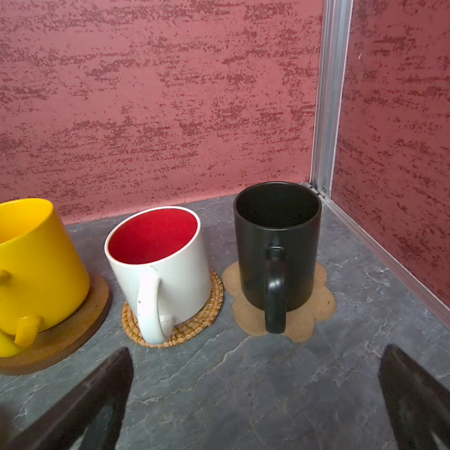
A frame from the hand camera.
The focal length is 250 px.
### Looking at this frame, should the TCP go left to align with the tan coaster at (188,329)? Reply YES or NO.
YES.

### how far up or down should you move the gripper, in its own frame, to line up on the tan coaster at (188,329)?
In the gripper's frame, the vertical correction needed to align with the tan coaster at (188,329) is 4.3 in down.

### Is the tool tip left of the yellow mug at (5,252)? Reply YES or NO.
NO.

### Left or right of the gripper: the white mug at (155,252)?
To bring the tool in line with the white mug at (155,252), nudge it left.

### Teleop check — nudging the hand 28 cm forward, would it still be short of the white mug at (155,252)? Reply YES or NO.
NO.

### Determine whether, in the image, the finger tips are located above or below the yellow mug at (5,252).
The finger tips appear below the yellow mug at (5,252) in the image.

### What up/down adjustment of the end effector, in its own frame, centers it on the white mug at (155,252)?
The up/down offset of the white mug at (155,252) from the tool axis, in the gripper's frame, is 2.4 in down.

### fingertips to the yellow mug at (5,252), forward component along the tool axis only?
To be level with the yellow mug at (5,252), the gripper must still advance 3.8 in.

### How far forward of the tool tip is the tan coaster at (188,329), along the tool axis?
Depth-wise, along the approach, the tan coaster at (188,329) lies in front of the fingers by 4.4 in.

